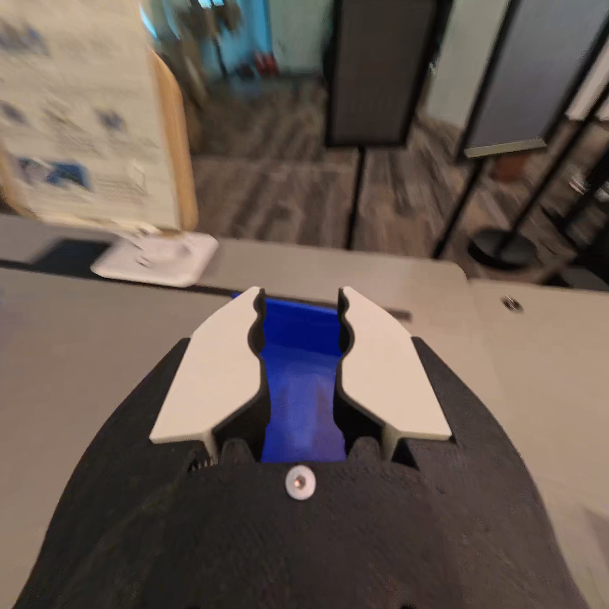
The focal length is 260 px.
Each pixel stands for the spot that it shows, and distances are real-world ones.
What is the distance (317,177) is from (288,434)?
253.5 cm

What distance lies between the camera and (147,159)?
366mm

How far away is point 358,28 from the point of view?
551 millimetres

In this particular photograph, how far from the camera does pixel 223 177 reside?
247.4cm

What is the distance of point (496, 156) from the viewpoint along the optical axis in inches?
22.77

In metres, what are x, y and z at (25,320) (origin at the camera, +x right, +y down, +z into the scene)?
(-0.512, 0.029, 0.469)

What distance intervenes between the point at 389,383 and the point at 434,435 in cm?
1.7

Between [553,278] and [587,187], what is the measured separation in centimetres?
158.3

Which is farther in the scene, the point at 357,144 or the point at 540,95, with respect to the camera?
the point at 357,144

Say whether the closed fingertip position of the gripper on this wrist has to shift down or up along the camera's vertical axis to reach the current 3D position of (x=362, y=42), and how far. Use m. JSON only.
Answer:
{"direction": "up", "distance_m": 0.578}

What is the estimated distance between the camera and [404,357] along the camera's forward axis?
85 mm

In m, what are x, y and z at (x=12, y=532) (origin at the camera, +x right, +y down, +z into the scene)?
(-0.323, 0.252, 0.282)

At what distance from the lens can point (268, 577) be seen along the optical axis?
0.039 m

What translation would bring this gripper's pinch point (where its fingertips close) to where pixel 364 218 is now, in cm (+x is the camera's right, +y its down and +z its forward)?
(47.2, -66.4, 184.4)

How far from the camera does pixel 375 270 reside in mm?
553

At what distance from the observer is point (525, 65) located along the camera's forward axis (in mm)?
464

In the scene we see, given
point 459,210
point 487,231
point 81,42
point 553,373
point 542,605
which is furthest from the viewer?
point 487,231

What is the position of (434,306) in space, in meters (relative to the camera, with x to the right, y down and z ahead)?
(0.247, 0.005, 0.486)

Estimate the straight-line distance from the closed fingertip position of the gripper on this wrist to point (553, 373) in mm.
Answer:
493

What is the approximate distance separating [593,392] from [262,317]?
1.813ft

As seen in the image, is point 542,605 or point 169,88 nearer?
point 542,605

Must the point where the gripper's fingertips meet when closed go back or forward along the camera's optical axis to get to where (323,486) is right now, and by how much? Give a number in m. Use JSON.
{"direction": "back", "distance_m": 0.095}

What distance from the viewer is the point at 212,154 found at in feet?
9.414

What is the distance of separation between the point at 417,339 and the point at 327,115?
77.7 centimetres

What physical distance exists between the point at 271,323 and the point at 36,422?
352 mm

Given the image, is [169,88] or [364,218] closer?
[169,88]

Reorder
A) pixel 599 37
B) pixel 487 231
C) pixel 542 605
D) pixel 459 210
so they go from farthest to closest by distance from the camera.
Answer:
pixel 487 231, pixel 459 210, pixel 599 37, pixel 542 605
